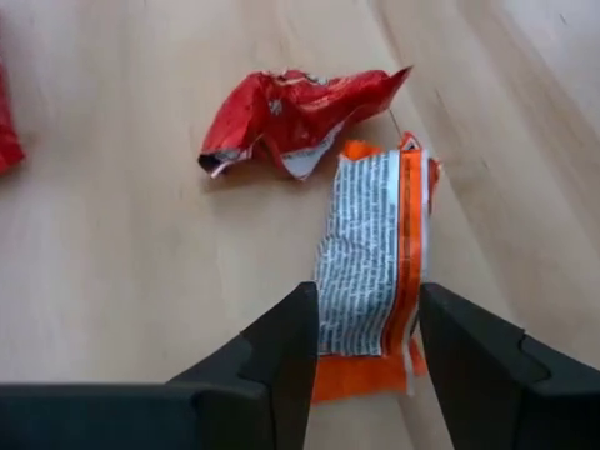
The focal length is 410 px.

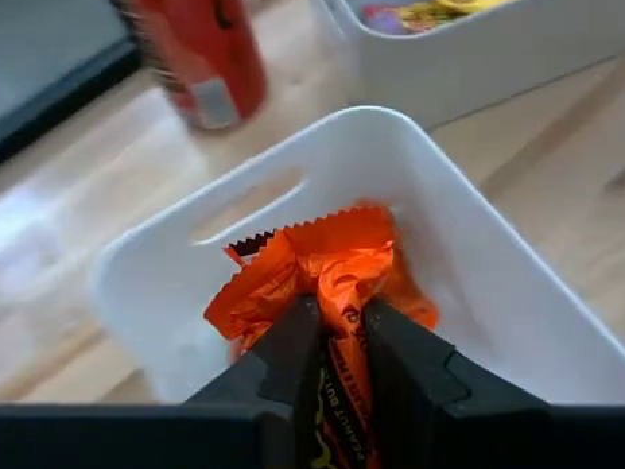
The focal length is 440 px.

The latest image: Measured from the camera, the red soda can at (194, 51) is 9 inches away.
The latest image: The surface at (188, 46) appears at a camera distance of 8 inches.
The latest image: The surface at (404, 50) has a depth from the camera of 8 inches.
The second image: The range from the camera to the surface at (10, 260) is 10 inches.
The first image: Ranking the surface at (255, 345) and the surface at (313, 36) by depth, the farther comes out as the surface at (313, 36).
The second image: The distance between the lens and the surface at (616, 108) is 10 inches.
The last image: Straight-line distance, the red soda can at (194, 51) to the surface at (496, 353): 8 inches.
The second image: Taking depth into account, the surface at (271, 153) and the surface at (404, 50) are 3 inches apart.
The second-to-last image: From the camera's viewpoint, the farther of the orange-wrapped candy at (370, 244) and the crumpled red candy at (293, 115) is the crumpled red candy.
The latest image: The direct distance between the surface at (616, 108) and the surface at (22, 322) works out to 14 inches.
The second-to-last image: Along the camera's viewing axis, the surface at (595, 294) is 5 inches out.
